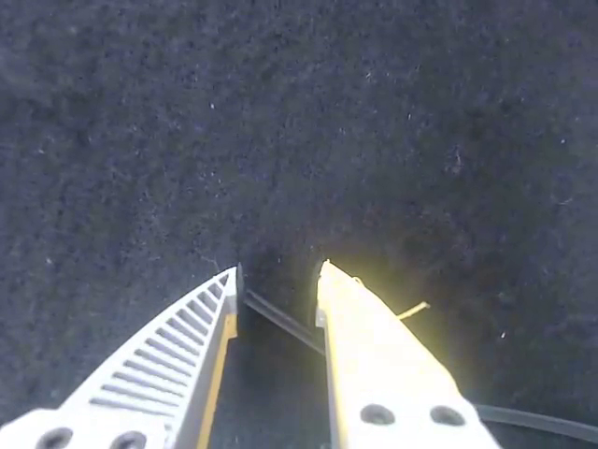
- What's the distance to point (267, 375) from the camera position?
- roughly 13 cm
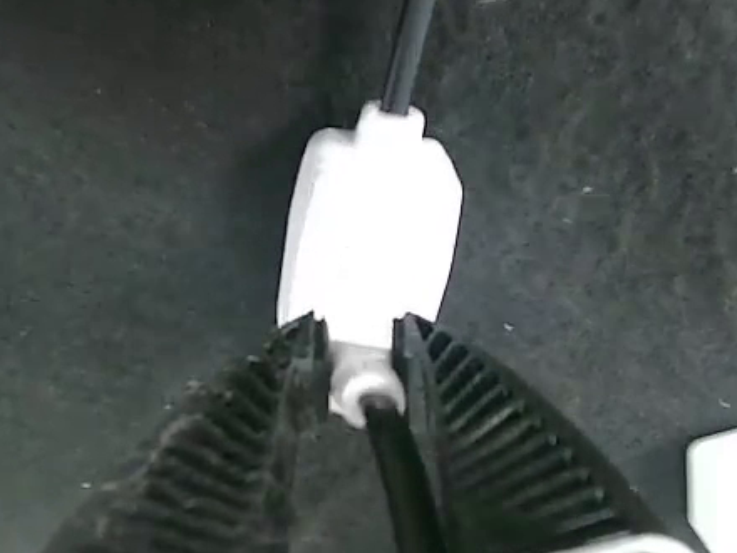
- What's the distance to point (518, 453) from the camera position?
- roughly 10 cm
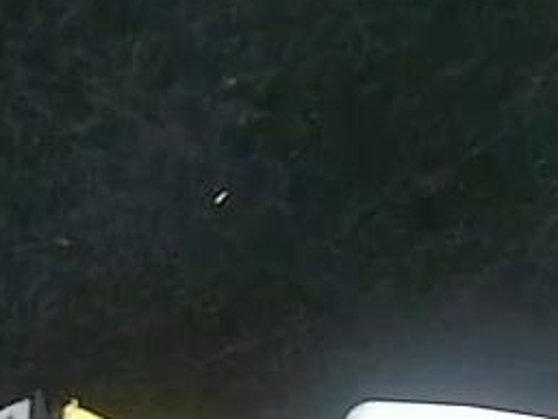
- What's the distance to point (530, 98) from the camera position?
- roughly 13 cm
